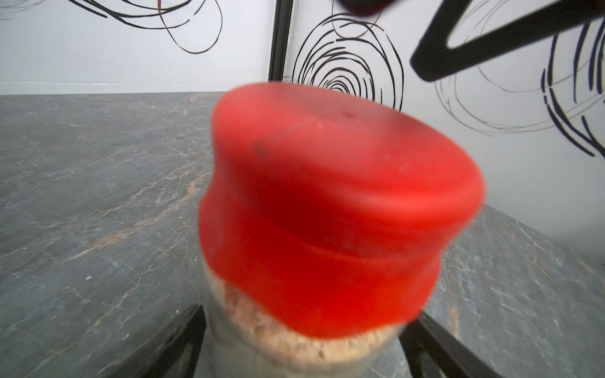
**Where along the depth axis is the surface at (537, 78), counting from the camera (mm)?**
297 mm

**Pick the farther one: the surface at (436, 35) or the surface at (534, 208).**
the surface at (534, 208)

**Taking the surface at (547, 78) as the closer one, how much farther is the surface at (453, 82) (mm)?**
68 mm

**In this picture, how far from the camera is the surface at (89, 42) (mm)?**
344 mm

